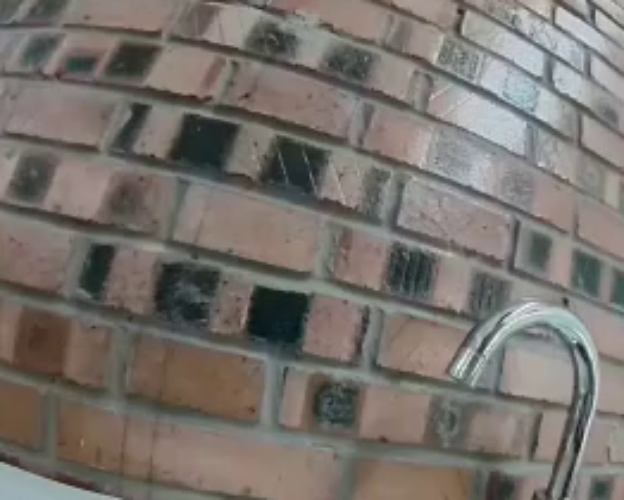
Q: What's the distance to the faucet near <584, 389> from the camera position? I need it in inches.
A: Looks like 8.2 in.
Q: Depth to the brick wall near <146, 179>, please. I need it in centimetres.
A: Estimated at 30.8 cm.
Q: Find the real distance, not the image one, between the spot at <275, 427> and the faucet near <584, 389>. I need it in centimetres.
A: About 25.2 cm.
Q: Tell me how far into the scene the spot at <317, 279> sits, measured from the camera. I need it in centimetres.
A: Close to 29.6 cm.
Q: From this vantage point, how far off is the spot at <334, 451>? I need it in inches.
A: Somewhere near 10.3 in.
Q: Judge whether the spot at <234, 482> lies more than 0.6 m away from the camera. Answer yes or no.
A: No.
